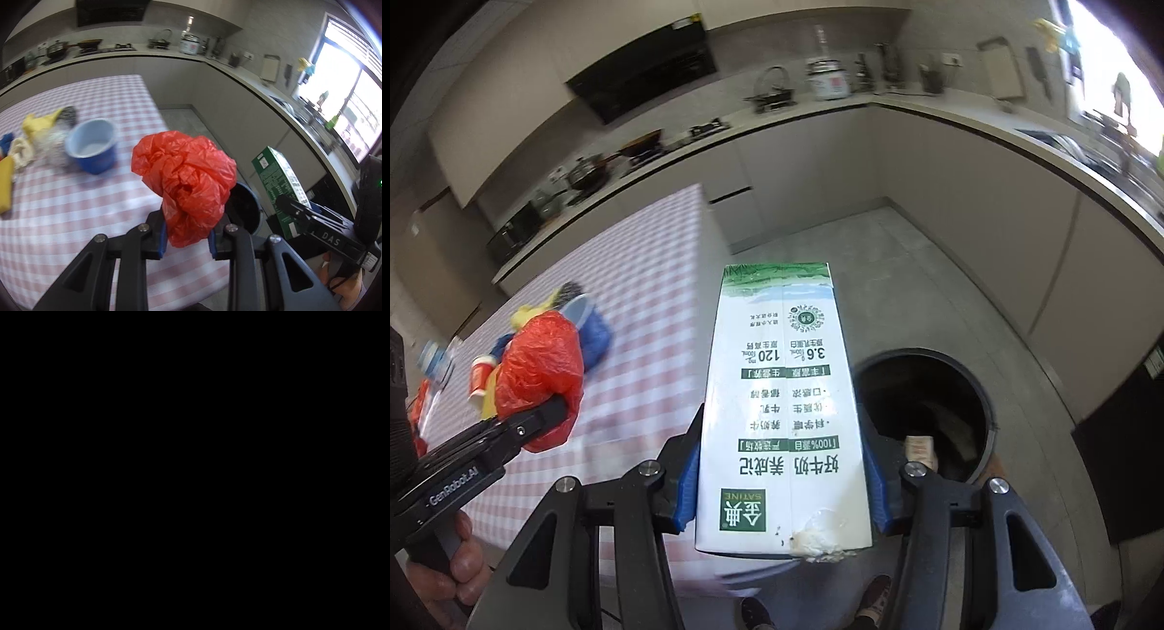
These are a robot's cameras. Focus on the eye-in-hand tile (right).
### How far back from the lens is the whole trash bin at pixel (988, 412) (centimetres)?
31.9 cm

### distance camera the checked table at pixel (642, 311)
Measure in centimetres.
31.8 cm

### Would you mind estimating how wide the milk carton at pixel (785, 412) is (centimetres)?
4.9 cm

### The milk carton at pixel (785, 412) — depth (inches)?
3.6 in

